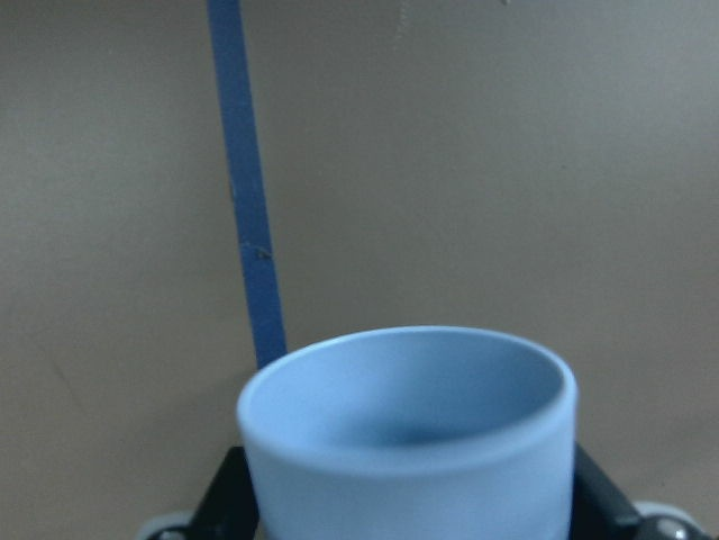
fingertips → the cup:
0.6 inches
